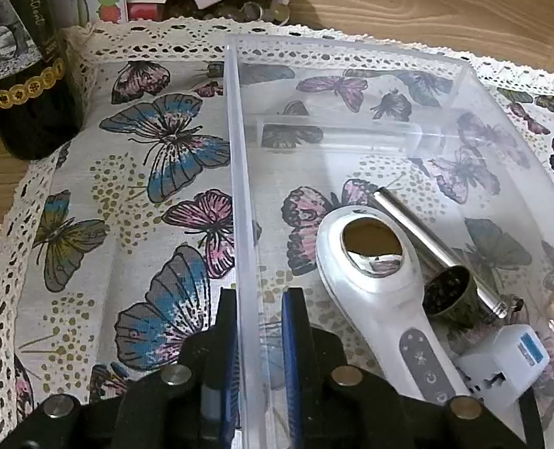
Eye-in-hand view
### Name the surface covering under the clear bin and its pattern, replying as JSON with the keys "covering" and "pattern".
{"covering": "cloth with lacy edging", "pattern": "butterflies"}

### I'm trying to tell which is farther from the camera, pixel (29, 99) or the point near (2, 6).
Pixel (29, 99) lies farther out.

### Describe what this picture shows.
A clear plastic bin holding a white handheld device, a metal tube and other small items stands on a butterfly-patterned cloth, with dark gripper fingers at the bottom edge.

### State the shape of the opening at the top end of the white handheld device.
Rounded, like an oval ring

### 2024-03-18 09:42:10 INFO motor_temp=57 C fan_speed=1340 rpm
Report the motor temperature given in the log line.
The motor temperature is 57 C.

